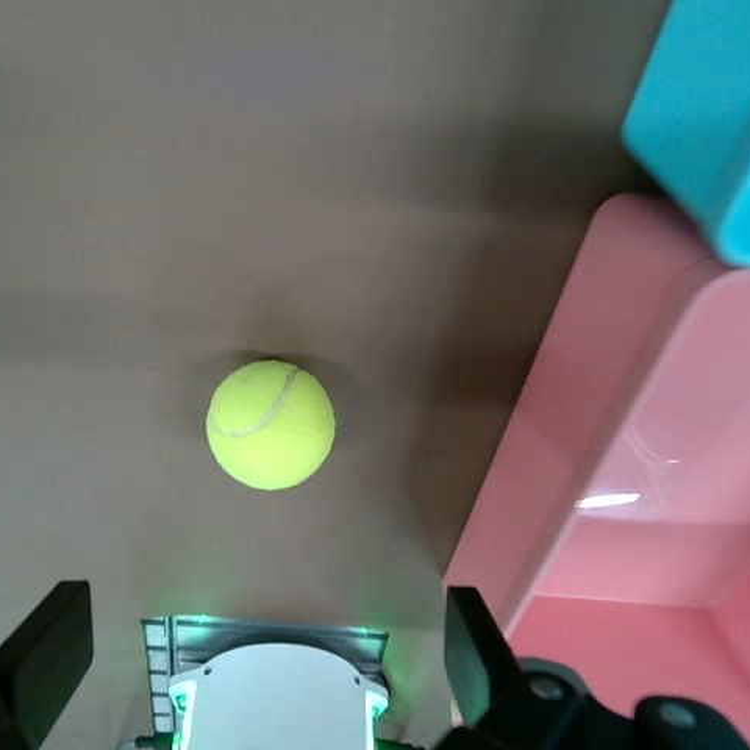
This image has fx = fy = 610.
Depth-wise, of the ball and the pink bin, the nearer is the ball.
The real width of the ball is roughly 0.06 m.
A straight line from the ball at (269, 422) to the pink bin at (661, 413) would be 0.23 m long.
